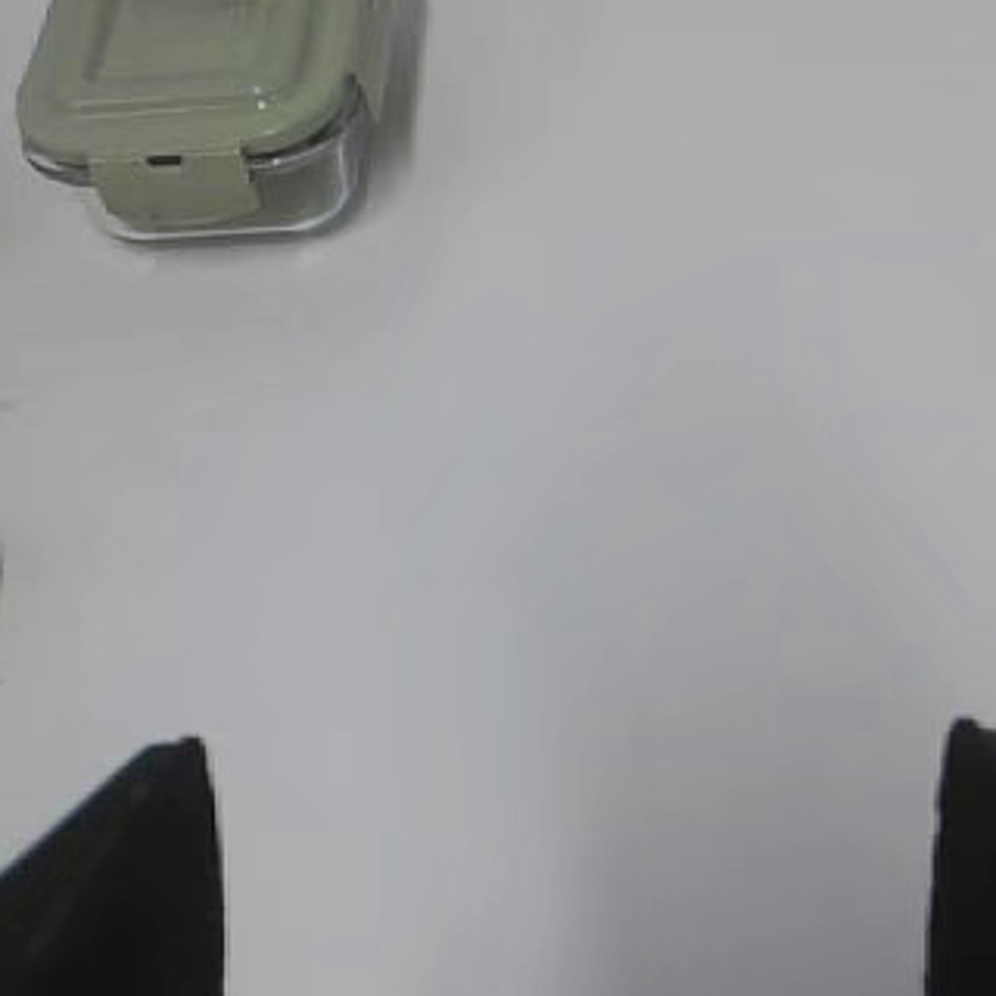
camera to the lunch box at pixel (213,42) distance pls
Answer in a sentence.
Looking through the camera, the lunch box at pixel (213,42) is about 44.9 cm away.

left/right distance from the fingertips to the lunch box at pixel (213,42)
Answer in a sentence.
To be in line with the lunch box at pixel (213,42), the fingertips should slide 9.8 cm left.

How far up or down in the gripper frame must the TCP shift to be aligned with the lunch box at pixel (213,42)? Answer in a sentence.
To line the gripper up with the lunch box at pixel (213,42) in its own frame, it must move 1.6 cm up.

